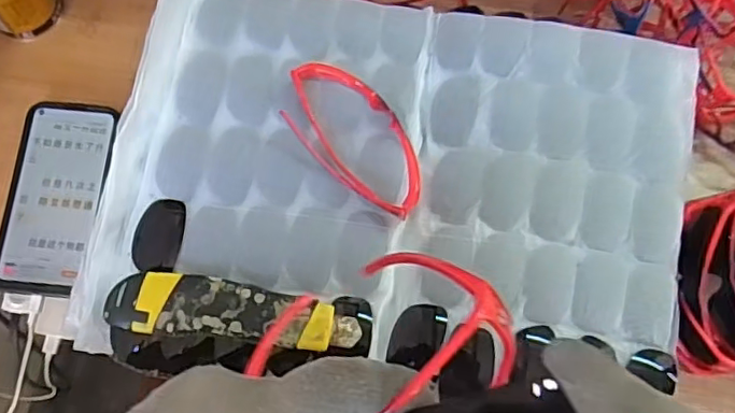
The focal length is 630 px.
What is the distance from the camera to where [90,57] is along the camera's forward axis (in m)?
0.578

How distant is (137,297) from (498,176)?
0.839 ft

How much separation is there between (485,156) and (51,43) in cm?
41.3

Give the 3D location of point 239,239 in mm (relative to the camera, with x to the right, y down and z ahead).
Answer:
(-88, 22, 425)

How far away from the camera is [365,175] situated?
0.439 meters

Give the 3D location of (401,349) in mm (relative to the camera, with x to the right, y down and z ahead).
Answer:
(24, 99, 439)

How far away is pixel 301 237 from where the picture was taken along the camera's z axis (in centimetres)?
42.8

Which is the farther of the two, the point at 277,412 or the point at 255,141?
the point at 255,141

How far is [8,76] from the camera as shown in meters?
0.557

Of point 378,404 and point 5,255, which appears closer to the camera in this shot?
point 378,404

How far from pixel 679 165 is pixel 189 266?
0.346 meters

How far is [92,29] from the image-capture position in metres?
0.578

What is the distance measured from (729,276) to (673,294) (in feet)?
0.286

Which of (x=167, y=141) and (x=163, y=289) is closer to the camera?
(x=163, y=289)

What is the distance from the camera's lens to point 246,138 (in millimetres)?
444

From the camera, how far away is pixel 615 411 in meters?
0.185

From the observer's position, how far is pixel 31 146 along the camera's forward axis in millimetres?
522

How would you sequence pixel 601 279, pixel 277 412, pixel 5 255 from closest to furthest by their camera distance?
pixel 277 412 < pixel 601 279 < pixel 5 255

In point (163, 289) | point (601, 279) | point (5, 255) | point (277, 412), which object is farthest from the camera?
point (5, 255)

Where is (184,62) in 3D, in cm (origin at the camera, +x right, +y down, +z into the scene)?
(-13.4, -10.5, 45.2)

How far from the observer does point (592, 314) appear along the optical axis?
42.8 cm

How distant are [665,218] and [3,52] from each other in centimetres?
56.9

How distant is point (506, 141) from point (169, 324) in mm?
259
